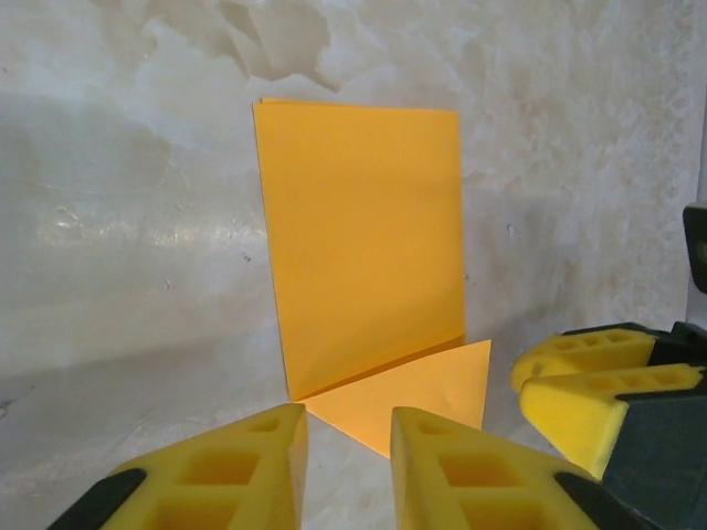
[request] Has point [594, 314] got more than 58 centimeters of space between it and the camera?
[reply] no
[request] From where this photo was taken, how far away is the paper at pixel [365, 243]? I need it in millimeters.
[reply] Depth: 168 millimeters.
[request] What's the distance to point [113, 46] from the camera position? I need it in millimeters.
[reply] I'd estimate 107 millimeters.
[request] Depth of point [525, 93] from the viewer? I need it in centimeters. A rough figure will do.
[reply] 24 centimeters or so.
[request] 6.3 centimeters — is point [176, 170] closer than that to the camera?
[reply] no
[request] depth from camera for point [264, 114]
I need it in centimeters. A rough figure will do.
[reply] Its depth is about 14 centimeters.
